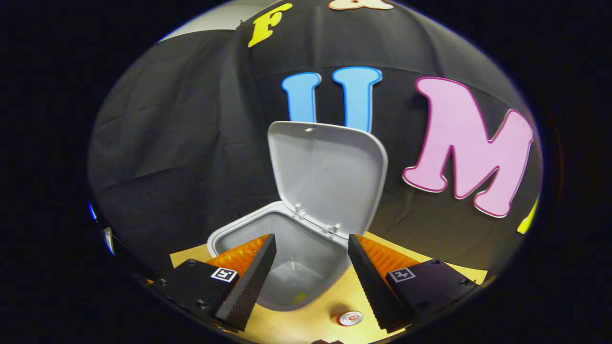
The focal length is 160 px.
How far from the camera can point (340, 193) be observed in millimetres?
197

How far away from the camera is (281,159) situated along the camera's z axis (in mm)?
256

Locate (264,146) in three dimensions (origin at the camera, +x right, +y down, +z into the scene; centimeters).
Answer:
(-16.8, -13.2, 56.5)

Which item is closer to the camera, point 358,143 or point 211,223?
point 358,143

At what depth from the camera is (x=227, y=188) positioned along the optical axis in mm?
683

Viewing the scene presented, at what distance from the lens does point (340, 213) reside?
21.5cm

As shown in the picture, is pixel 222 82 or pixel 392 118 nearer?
pixel 392 118

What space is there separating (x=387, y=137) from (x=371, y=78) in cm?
15.7

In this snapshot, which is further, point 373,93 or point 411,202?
point 411,202

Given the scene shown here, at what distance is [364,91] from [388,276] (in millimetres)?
361

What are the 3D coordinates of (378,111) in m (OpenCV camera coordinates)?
(0.158, -0.165, 0.286)

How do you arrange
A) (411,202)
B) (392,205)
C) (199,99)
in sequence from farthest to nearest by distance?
1. (199,99)
2. (392,205)
3. (411,202)

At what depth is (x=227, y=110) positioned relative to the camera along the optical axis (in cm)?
49.0

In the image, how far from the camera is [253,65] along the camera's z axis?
0.388m

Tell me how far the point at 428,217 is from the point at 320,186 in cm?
30.9

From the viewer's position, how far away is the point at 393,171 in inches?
13.08

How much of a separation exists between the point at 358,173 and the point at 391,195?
27.2 cm

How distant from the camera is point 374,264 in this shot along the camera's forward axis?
83 millimetres

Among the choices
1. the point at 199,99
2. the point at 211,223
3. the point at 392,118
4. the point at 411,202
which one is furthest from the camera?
the point at 211,223

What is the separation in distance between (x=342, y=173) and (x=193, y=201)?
1042mm

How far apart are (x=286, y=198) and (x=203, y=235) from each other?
3.665 feet

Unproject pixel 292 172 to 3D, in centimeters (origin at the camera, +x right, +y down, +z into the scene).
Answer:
(-2.5, -0.7, 25.0)

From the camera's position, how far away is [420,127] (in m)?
0.227
